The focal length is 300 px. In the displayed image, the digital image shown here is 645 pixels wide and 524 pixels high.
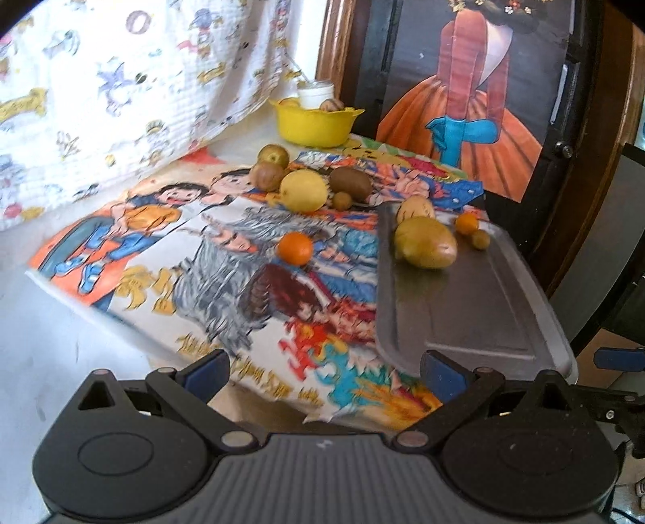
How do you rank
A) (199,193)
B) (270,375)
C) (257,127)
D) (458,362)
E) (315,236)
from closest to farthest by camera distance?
(270,375), (458,362), (315,236), (199,193), (257,127)

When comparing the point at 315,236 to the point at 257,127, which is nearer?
the point at 315,236

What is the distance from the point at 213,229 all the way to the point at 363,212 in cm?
20.7

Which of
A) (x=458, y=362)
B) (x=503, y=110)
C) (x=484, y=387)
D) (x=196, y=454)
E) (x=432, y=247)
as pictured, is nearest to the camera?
(x=196, y=454)

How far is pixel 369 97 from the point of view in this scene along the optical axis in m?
0.853

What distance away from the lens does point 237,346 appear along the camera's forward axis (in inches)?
7.12

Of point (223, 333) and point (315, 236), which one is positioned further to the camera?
point (315, 236)

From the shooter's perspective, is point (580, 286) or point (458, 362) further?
point (580, 286)

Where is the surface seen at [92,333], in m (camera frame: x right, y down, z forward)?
(-0.198, 0.045, 0.194)

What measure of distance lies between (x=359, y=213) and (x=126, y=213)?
1.008 feet

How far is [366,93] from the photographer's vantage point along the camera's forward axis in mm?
847

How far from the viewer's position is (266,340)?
0.192 m

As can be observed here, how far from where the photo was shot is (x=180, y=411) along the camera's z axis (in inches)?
2.62

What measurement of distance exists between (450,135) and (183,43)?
34.07 inches

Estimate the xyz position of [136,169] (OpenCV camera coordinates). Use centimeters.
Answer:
(-24.1, -14.1, 30.6)

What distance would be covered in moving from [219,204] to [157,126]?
0.460ft

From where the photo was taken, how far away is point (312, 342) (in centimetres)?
20.8

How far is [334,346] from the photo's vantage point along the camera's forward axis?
0.212 m

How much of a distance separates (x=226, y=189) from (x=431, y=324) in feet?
1.073

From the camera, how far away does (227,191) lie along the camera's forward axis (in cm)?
39.4

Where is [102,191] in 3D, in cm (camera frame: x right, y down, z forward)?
(-28.2, -11.3, 28.9)

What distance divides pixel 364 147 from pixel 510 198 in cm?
62.9

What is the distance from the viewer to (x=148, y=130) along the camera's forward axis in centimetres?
29.1
